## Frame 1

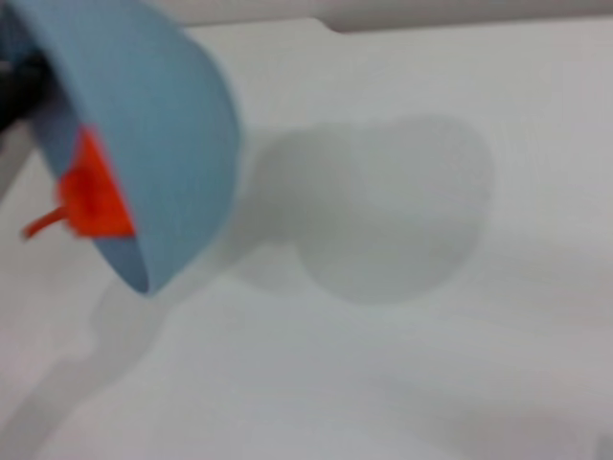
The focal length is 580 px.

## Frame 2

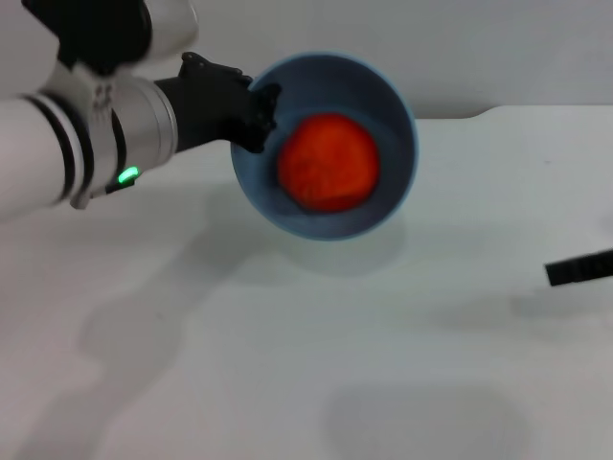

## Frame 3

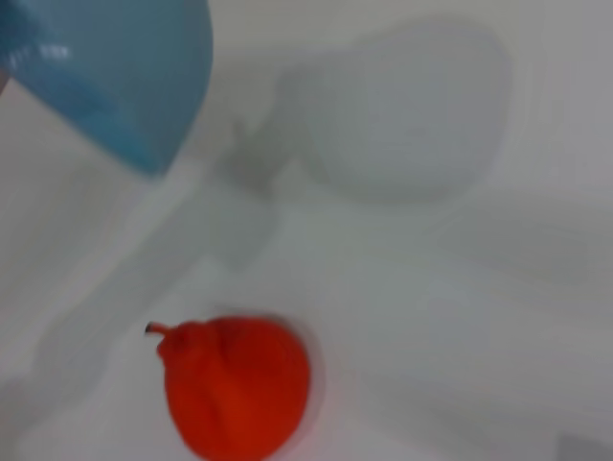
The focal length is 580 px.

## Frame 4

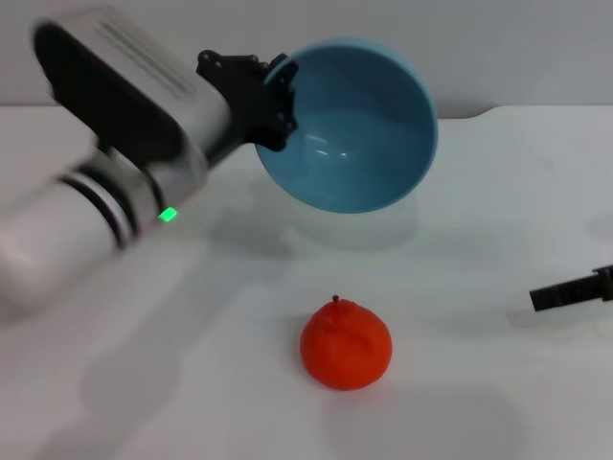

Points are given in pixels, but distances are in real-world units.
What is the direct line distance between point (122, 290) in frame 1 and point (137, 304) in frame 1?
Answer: 3.3 centimetres
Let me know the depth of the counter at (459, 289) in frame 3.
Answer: 29.9 centimetres
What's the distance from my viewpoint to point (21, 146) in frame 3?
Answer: 64.1 centimetres
